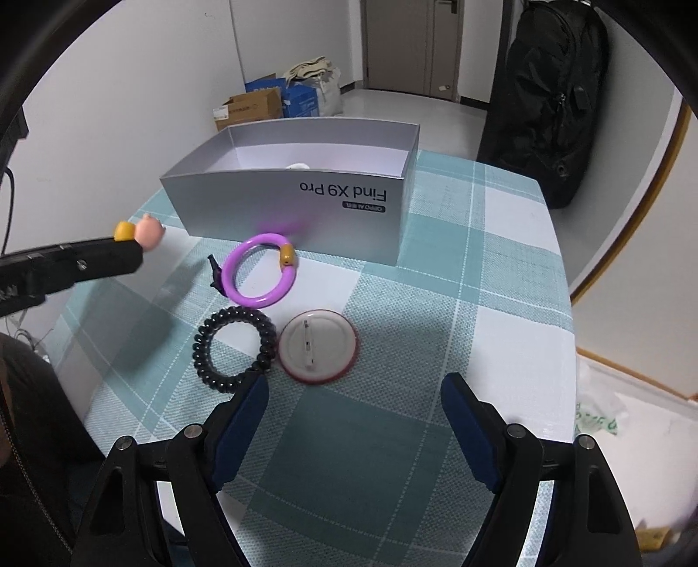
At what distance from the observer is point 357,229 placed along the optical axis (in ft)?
0.494

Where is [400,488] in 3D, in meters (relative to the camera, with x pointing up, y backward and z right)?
(-0.081, -0.097, 0.019)

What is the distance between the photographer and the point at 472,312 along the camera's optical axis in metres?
0.146

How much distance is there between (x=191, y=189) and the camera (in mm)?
152

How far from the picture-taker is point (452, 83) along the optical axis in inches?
62.17

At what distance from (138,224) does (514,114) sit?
486mm

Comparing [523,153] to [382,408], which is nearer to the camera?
[382,408]

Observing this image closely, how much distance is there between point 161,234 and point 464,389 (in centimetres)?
17.0

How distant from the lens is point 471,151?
3.722ft

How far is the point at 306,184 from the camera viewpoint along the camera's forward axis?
13.2 cm

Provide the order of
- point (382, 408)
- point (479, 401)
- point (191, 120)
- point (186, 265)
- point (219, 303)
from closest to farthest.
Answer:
point (479, 401), point (382, 408), point (219, 303), point (186, 265), point (191, 120)

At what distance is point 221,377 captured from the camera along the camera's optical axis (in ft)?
0.405

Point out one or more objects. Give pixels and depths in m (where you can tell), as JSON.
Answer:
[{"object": "black coil hair tie", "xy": [236, 343]}, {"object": "round pin badge", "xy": [317, 345], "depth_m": 0.135}, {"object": "purple ring", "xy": [261, 268]}]

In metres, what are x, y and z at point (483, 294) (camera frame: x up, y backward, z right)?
(0.005, -0.152, 0.078)

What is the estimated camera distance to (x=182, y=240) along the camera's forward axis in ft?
0.644

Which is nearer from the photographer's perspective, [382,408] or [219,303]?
[382,408]

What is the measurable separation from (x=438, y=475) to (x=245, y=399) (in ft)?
0.290

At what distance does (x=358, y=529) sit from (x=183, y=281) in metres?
0.191
